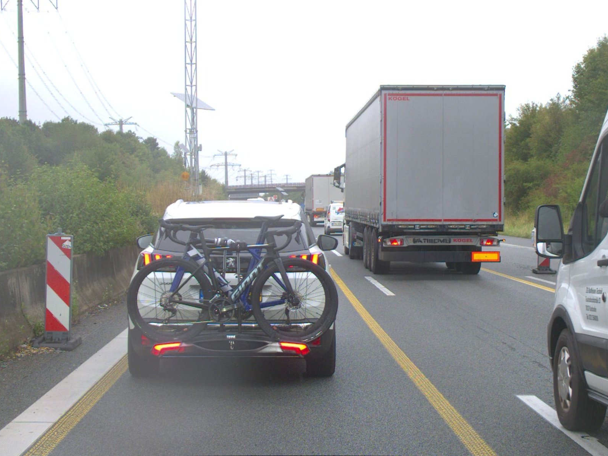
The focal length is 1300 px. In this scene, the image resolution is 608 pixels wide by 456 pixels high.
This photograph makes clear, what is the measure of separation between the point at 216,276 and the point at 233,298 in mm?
253

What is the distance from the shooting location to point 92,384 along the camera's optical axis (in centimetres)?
1113

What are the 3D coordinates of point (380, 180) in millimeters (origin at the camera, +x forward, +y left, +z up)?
(30204, -1768, 1099)

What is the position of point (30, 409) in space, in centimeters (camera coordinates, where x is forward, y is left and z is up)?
(972, 205, -135)

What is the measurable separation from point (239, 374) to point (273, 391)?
0.49m

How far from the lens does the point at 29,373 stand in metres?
11.8

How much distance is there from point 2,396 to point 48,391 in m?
0.40

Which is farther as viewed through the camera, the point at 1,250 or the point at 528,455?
the point at 1,250

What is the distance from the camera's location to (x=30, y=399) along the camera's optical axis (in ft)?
33.4

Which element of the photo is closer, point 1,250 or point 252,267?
point 252,267

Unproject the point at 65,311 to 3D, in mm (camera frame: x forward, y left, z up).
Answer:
(13778, 2532, -875)

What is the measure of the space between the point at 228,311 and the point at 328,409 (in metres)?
1.06

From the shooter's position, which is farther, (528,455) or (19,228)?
(19,228)

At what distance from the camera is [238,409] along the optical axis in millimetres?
9819

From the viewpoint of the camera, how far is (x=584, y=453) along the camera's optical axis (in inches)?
319

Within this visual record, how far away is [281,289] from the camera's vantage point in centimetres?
1066

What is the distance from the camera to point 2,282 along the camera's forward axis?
42.9ft

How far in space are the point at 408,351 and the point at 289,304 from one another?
3377 millimetres

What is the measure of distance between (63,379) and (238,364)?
7.09 feet

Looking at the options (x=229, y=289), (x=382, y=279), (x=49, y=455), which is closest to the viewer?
(x=49, y=455)

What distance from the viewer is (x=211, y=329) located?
9946mm

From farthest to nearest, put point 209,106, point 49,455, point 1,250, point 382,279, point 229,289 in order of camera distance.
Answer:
point 209,106 > point 382,279 > point 1,250 > point 229,289 > point 49,455

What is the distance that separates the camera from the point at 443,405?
33.1ft
